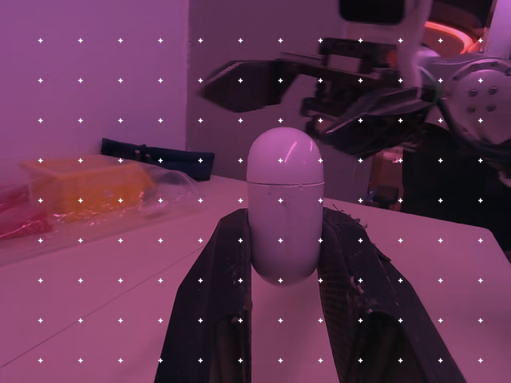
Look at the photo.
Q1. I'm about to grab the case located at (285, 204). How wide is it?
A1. roughly 2.0 centimetres

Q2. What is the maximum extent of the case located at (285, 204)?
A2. roughly 4.3 centimetres

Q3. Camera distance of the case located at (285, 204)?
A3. roughly 8.0 centimetres

